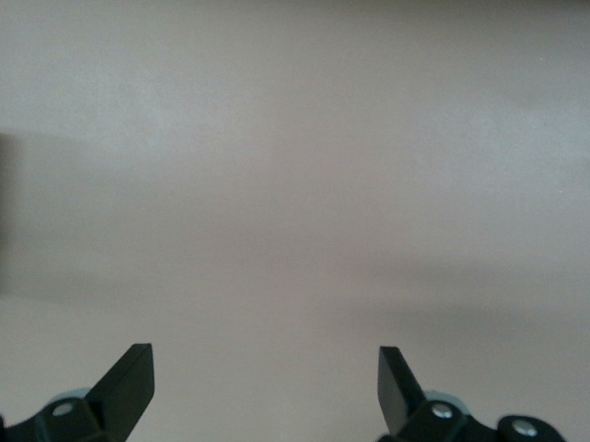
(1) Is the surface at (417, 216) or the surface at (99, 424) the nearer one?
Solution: The surface at (99, 424).
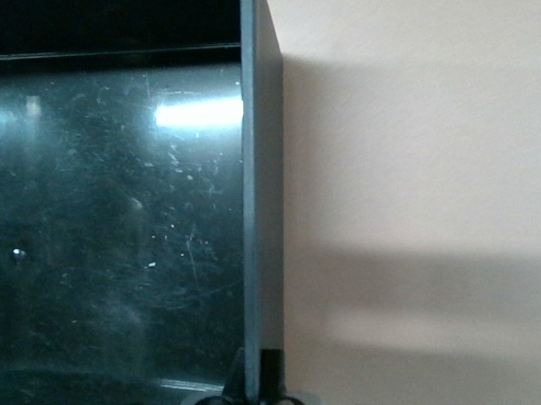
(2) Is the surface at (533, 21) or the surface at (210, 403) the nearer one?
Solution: The surface at (210, 403).
